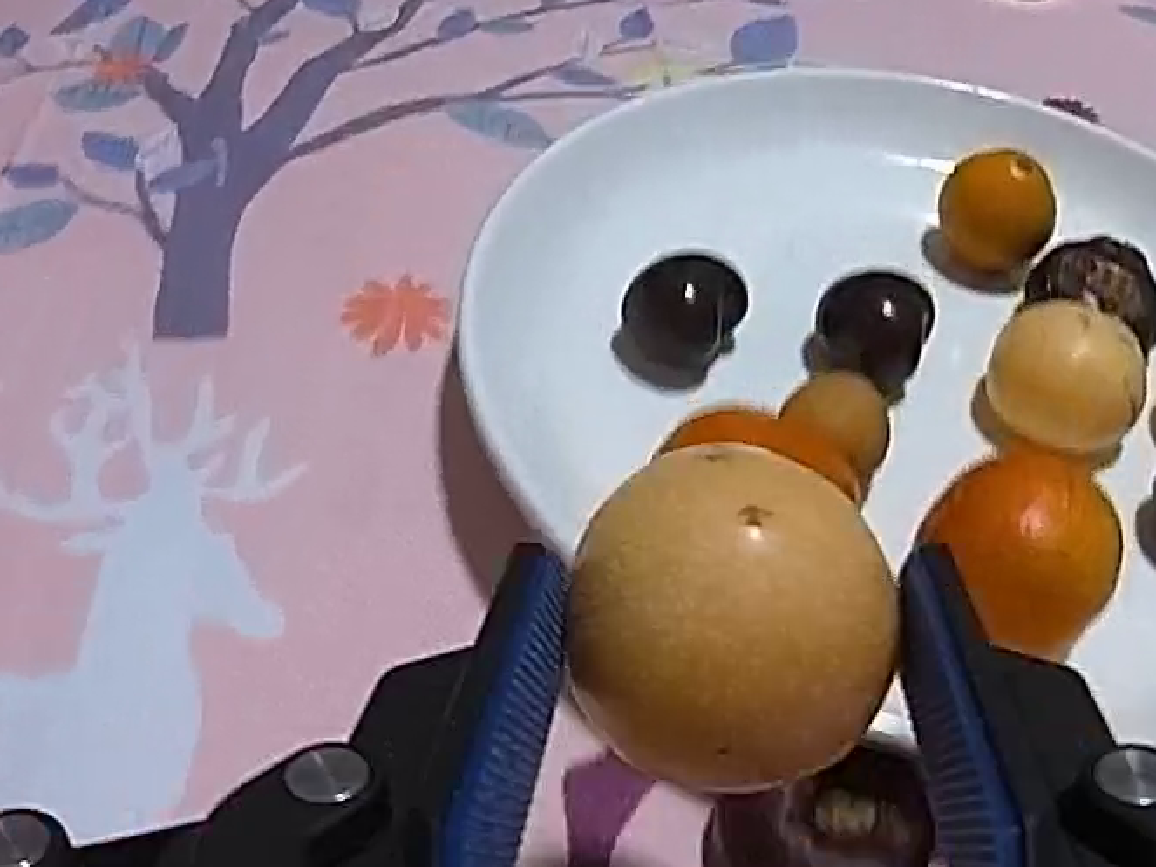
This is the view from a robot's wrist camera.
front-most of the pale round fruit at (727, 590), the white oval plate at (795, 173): The pale round fruit
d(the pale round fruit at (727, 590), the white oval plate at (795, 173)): 10 inches
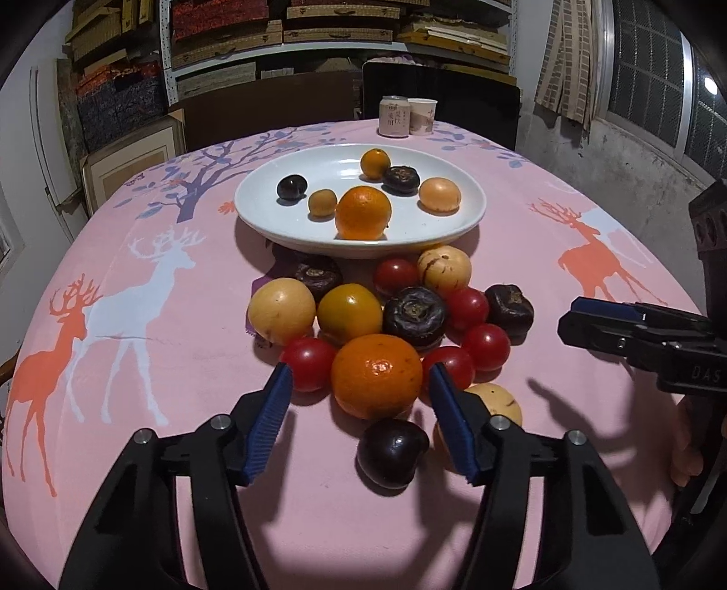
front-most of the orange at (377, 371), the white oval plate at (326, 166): The orange
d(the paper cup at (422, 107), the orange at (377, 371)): 23 inches
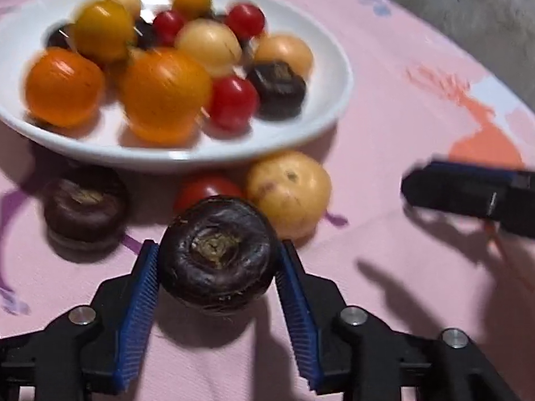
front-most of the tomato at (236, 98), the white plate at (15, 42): The tomato
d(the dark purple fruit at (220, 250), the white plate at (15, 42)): 8 inches
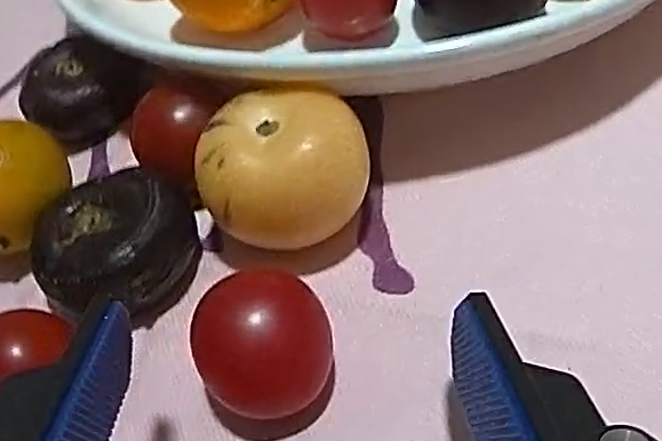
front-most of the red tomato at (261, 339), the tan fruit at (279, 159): The red tomato
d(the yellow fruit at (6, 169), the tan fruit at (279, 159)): 3 inches
